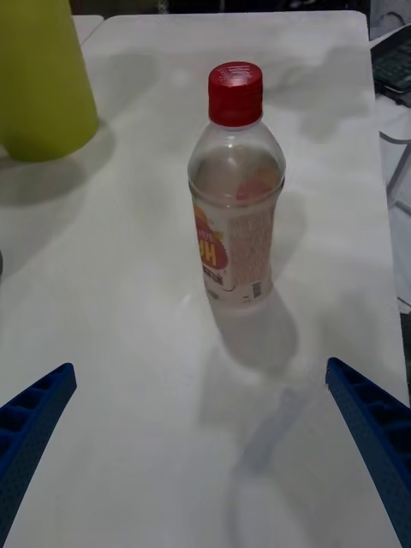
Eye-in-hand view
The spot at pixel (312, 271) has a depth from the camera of 13.9in.
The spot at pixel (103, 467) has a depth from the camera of 10.5in.
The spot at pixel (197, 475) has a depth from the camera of 10.1in.
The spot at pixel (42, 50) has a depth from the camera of 15.8in.
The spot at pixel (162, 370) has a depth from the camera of 12.1in.
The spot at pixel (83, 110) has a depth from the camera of 19.3in.
